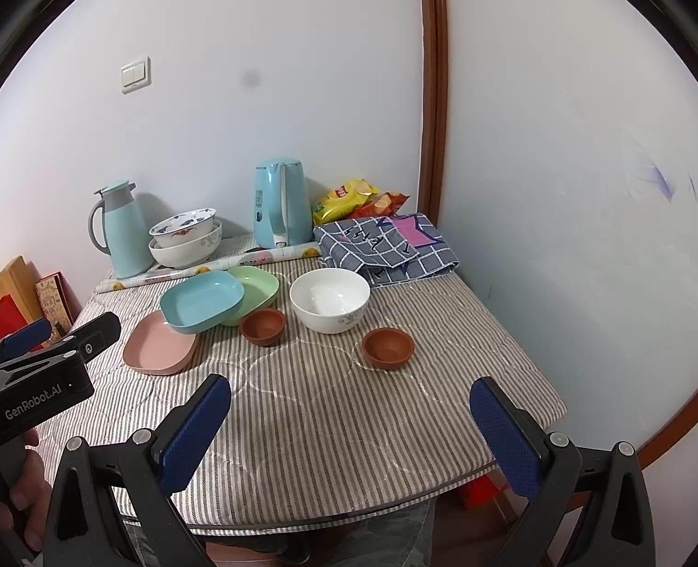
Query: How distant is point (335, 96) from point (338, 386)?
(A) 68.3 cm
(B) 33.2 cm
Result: (A)
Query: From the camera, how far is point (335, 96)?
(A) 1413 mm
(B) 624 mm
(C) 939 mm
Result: (B)
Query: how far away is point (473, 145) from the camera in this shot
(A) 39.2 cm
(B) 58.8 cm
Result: (B)
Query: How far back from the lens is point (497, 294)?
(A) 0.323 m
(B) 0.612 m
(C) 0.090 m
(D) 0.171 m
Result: (B)
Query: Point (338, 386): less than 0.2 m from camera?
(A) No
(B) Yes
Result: (A)
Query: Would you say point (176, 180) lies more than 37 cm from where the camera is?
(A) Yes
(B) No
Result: (A)
